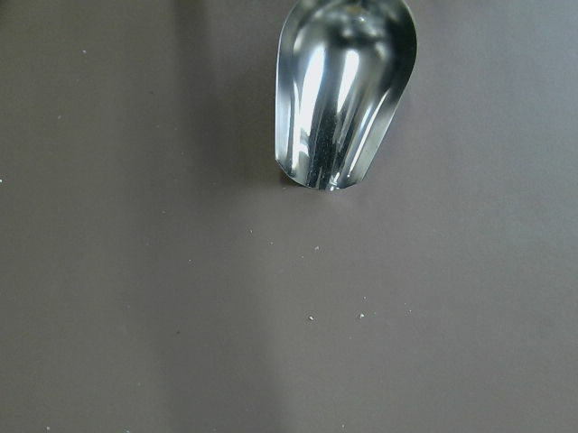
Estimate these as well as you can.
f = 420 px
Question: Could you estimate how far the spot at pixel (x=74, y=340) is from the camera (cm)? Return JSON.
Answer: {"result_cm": 33.2}

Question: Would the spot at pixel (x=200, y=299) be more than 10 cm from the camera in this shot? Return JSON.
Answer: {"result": true}

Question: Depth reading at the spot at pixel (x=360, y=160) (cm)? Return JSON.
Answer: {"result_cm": 30.5}

